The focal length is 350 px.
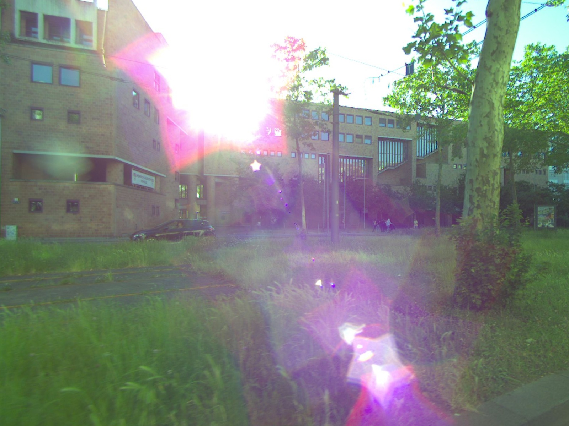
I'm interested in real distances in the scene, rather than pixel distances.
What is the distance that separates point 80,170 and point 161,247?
31.8m

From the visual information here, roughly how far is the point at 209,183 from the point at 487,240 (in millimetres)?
52835

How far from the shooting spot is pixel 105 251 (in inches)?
459

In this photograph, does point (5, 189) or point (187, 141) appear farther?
point (187, 141)

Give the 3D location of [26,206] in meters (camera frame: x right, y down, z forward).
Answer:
(-19.09, -0.50, 26.36)

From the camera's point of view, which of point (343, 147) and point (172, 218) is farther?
point (343, 147)

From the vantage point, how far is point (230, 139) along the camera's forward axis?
5582cm

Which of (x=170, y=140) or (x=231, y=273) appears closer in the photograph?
(x=231, y=273)

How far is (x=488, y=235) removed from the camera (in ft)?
15.3

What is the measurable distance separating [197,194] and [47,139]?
32.7 m

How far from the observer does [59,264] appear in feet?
32.3

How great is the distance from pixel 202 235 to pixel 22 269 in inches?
235

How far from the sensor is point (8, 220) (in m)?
25.7

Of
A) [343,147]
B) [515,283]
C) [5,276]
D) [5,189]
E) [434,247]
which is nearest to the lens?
[515,283]

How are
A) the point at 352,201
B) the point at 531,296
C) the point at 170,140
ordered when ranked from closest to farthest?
the point at 531,296 < the point at 170,140 < the point at 352,201

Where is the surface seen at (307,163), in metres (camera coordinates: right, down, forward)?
(3.93, -8.12, 59.51)

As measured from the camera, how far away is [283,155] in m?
58.2

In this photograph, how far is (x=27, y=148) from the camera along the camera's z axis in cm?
2643

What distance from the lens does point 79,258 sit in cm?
1020

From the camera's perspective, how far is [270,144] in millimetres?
57614

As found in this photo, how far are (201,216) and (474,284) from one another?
5741 cm

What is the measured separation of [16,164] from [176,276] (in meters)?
26.4

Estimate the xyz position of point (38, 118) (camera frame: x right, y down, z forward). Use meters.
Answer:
(-18.36, -6.82, 26.66)
